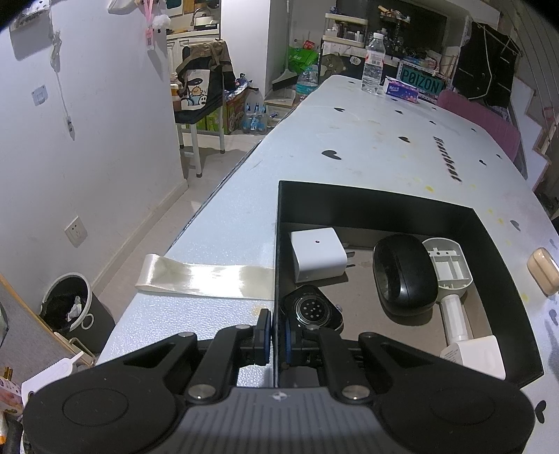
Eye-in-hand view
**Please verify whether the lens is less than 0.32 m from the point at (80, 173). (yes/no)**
No

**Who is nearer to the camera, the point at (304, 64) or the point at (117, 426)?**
The point at (117, 426)

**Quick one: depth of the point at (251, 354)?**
0.096 m

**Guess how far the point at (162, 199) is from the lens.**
1.270 m

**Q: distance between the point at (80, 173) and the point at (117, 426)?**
1.026 m

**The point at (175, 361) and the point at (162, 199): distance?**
1.372 m

